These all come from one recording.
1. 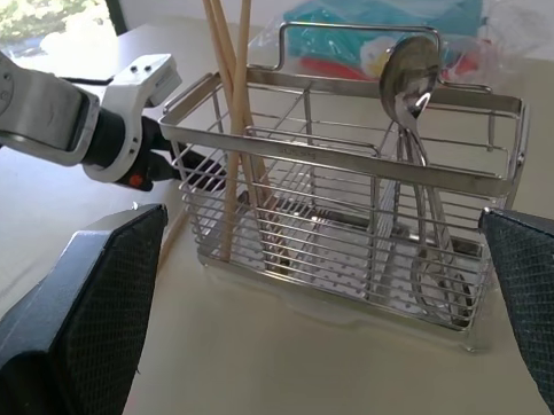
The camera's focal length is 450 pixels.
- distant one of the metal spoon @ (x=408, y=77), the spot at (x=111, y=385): metal spoon @ (x=408, y=77)
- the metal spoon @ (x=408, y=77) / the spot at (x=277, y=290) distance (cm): 18.5
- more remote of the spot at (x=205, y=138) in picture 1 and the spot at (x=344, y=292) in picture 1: spot at (x=344, y=292) in picture 1
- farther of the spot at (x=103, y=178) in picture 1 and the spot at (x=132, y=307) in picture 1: spot at (x=103, y=178) in picture 1
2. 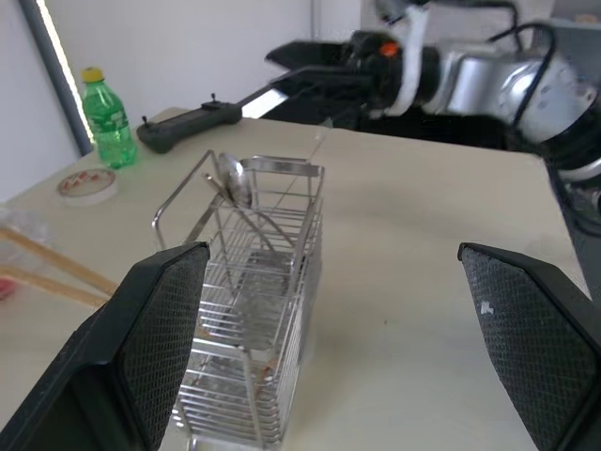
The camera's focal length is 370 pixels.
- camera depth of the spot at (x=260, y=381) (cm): 20.8
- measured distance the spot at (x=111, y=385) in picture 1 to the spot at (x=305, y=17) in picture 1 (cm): 61.3
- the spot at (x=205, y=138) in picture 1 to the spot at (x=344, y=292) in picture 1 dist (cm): 14.7
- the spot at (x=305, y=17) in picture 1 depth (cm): 60.8
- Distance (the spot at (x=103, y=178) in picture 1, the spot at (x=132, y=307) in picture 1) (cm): 31.5
